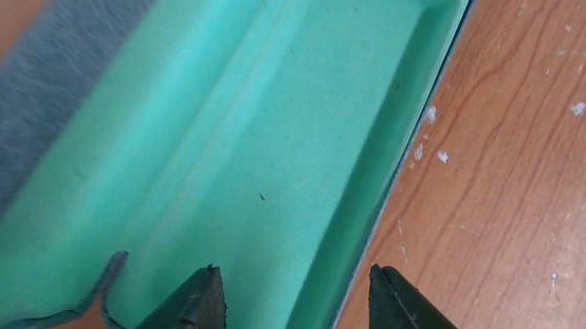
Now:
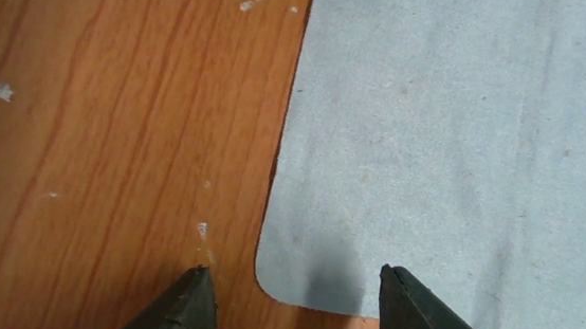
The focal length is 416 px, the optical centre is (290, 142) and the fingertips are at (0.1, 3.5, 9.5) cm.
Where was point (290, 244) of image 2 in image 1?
out of view
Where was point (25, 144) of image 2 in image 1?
[451, 191]
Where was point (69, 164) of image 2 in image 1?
[474, 210]
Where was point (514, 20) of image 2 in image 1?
out of view
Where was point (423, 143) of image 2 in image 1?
out of view
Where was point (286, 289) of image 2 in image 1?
out of view
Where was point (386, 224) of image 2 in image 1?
out of view
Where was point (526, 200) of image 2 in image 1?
out of view
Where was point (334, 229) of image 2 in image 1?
out of view
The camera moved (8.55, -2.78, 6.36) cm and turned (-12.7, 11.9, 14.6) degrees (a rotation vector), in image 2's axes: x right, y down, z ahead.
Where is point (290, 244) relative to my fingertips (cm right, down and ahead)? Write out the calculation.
In image 1: out of view, so can't triangulate
Depth by eye ~ 10.3 cm
Right of the camera = (x - centre x) * depth / focal length = (290 - 290) * 10.3 / 416 = 0.0 cm
Down from the camera = (y - centre y) * depth / focal length = (244 - 142) * 10.3 / 416 = 2.5 cm
From the fingertips = (right, down, depth) - fingertips = (0.0, 2.5, 10.3) - (0.1, 3.5, 9.5) = (-0.1, -1.0, 0.8) cm
Is that point where the fingertips would close? maybe
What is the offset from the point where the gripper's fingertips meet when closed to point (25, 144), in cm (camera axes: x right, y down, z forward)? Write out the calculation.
In image 1: (451, 191)
Lens distortion: small
Without the rotation = (451, 191) rotated by (12.7, -11.9, -14.6) degrees = (354, 69)
Disparity in x = 354 - 25 = 329 px
Pixels from centre = 354 - 290 = 64 px
Depth = (focal length * move right - pixels from centre * move ahead) / disparity = (416 * 8.55 - 64 * 6.36) / 329 = (3556.8 - 407.04) / 329 = 3149.76 / 329 = 9.6 cm
Right of the camera = (x - centre x) * depth / focal length = (25 - 290) * 9.6 / 416 = -6.1 cm
Down from the camera = (y - centre y) * depth / focal length = (144 - 142) * 9.6 / 416 = 0.0 cm
From the fingertips = (right, down, depth) - fingertips = (-6.1, 0.0, 9.6) - (0.1, 3.5, 9.5) = (-6.2, -3.5, 0.1) cm
Is that point where the fingertips would close? no
